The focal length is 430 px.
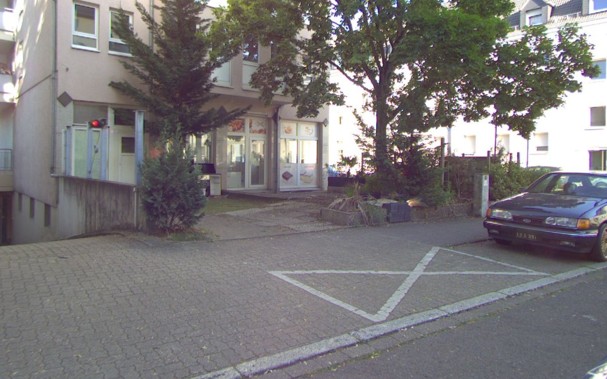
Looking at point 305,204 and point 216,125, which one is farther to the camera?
point 216,125

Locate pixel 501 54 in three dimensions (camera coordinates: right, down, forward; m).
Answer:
(5.54, -3.70, 12.74)

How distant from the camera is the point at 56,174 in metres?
12.4

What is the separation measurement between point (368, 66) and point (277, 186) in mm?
6497

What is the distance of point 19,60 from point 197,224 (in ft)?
47.3

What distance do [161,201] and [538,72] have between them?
10601 millimetres

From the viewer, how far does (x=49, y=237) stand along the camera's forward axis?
13.3 metres

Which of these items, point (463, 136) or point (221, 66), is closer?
point (221, 66)

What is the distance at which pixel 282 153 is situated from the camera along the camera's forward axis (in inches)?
874

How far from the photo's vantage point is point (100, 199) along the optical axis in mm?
9486

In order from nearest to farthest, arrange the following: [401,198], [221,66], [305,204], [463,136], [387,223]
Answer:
1. [387,223]
2. [401,198]
3. [305,204]
4. [221,66]
5. [463,136]

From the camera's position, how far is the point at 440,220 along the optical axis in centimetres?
1086

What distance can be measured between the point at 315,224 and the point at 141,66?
670 centimetres

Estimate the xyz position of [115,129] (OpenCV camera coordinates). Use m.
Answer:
(-6.33, -1.94, 13.88)

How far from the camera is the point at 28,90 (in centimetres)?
1576

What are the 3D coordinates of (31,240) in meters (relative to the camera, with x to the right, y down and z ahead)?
(-10.49, 1.92, 15.80)

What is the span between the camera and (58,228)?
1255 centimetres

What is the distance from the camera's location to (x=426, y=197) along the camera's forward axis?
10.7 metres

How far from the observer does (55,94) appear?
12510mm

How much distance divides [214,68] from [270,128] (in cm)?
407

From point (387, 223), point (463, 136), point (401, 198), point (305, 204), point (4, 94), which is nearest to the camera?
point (387, 223)

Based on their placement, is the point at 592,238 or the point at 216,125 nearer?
the point at 592,238

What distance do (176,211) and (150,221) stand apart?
1.81 ft
